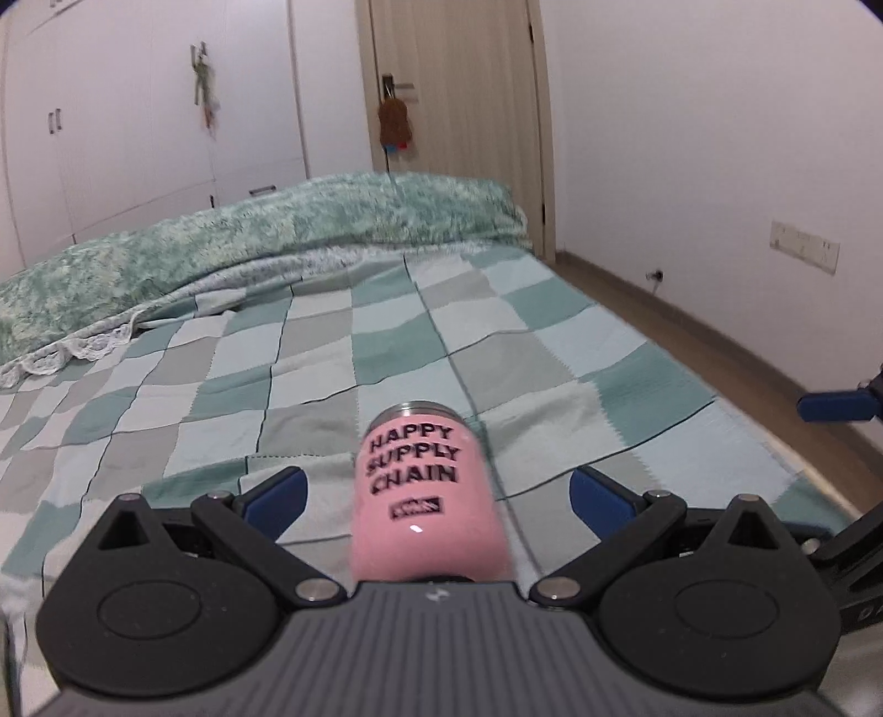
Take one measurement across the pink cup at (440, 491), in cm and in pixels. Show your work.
True span ≈ 7.2 cm
Endpoints: (354, 491), (492, 491)
Span in pixels = 492 − 354 = 138 px
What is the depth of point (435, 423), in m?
0.232
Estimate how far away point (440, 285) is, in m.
0.573
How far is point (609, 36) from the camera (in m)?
1.168
